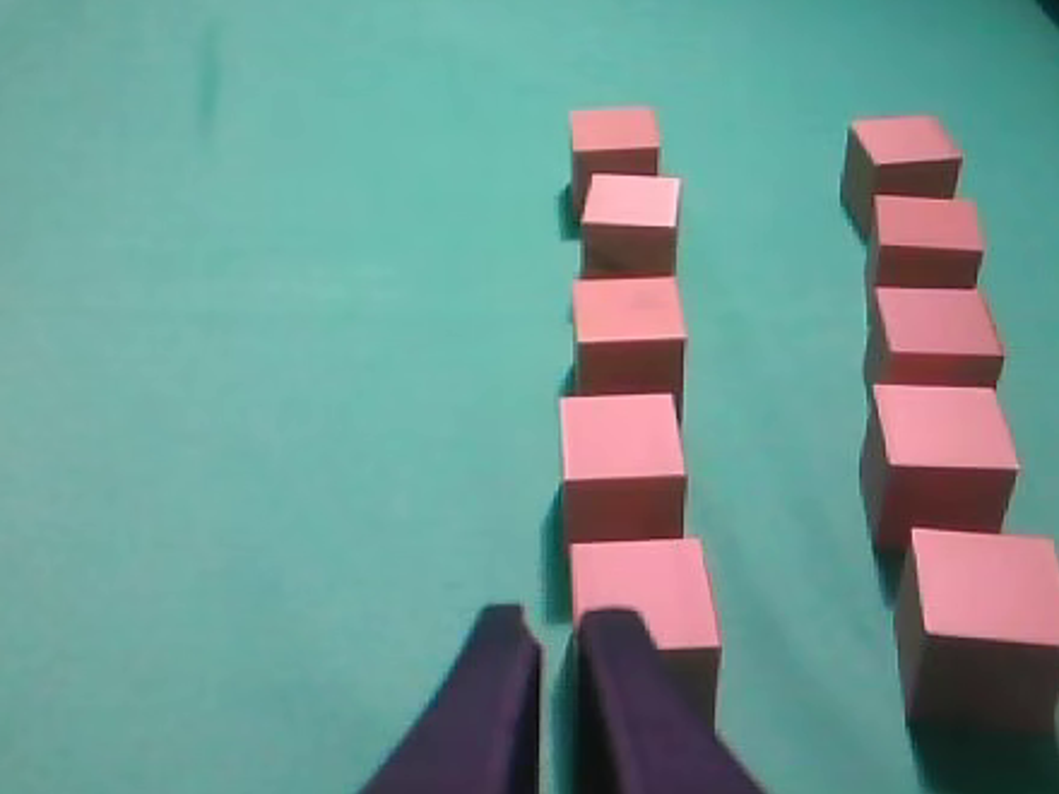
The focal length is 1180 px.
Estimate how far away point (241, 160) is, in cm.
43.7
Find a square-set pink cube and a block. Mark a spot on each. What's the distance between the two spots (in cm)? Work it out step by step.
Square-set pink cube: at (658, 578), depth ≈ 24.3 cm
Block: at (983, 607), depth ≈ 23.6 cm
Gap across the image ≈ 6.4 cm
Depth gap = 24.3 − 23.6 = 0.7 cm
Total distance = √(gap across the image² + depth gap²) = √(6.4² + 0.7²) = 6.4 cm
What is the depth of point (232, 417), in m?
0.327
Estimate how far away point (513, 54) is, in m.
0.504
